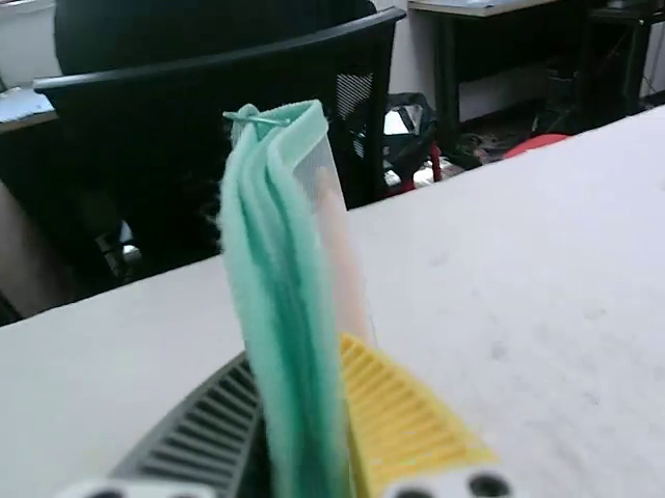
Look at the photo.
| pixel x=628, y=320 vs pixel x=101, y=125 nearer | pixel x=628, y=320 |
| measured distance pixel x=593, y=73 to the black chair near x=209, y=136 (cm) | 195.7 |
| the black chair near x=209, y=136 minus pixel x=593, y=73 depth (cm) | -132.2 |
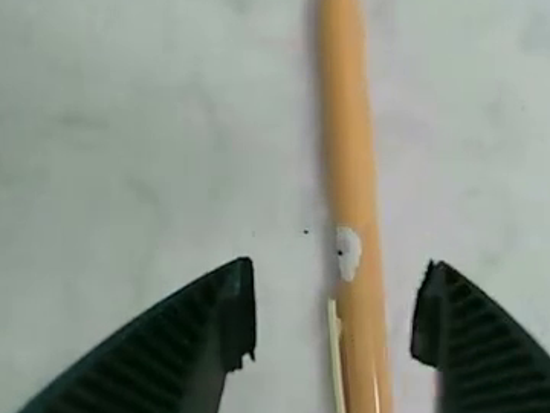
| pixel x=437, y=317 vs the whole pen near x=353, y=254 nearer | pixel x=437, y=317 |
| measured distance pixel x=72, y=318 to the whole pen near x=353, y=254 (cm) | 8.0 |
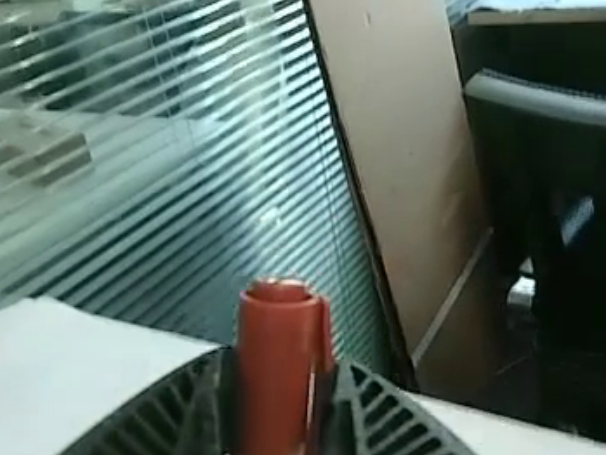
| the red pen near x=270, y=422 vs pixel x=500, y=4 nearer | red pen near x=270, y=422 |
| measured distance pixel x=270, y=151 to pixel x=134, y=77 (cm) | 28.9 |
